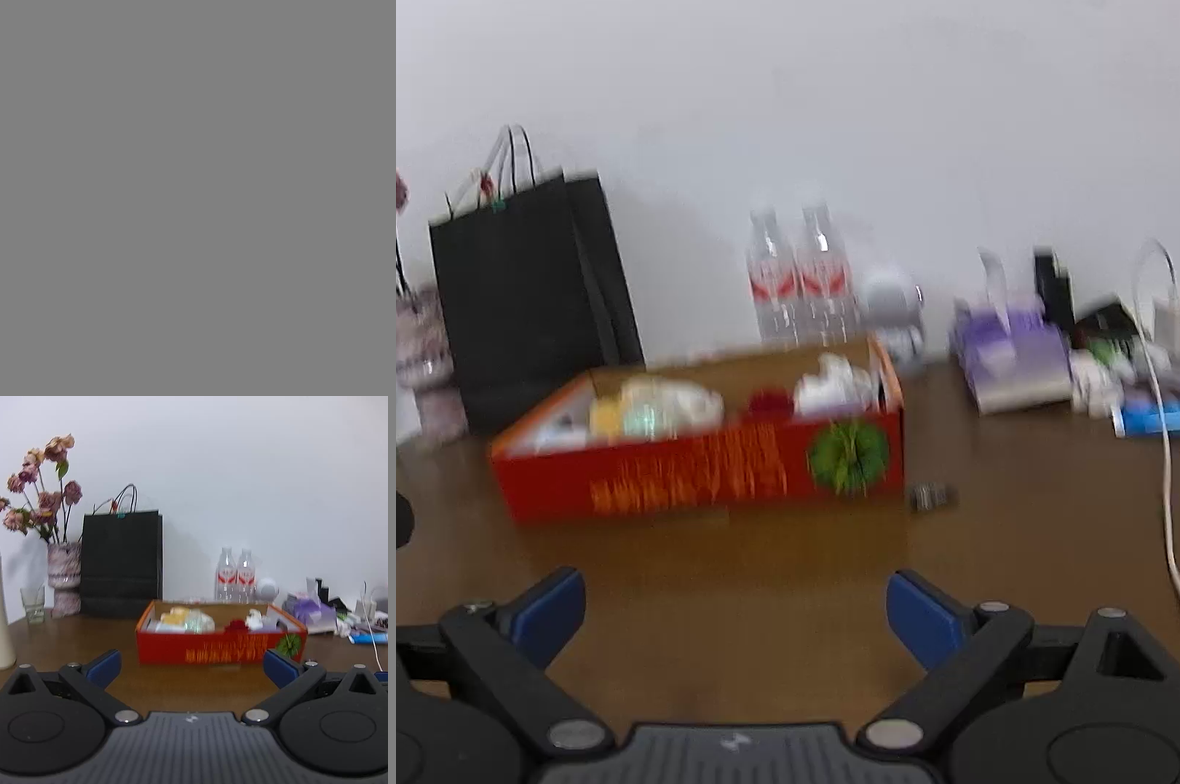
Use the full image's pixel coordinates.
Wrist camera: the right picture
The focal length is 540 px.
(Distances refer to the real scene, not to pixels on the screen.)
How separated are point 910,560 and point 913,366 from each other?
16.00 inches

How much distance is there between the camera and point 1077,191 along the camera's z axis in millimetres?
649

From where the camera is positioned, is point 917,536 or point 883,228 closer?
point 917,536

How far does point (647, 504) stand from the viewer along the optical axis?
0.399 m

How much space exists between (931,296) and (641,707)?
63.0 centimetres

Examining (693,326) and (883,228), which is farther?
(693,326)

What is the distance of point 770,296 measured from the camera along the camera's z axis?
68.1 cm

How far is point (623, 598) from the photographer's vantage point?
12.29 inches

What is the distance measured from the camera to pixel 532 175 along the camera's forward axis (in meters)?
0.702

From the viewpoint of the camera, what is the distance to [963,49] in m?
0.605

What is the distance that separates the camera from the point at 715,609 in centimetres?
29.3

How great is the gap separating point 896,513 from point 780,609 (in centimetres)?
12.0

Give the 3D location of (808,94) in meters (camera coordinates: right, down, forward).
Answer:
(0.034, -0.398, 0.647)

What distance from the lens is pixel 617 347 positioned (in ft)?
2.307

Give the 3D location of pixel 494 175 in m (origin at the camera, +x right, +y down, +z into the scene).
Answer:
(-0.438, -0.348, 0.700)

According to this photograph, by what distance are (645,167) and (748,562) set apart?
1.897 ft

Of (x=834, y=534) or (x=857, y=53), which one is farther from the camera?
(x=857, y=53)
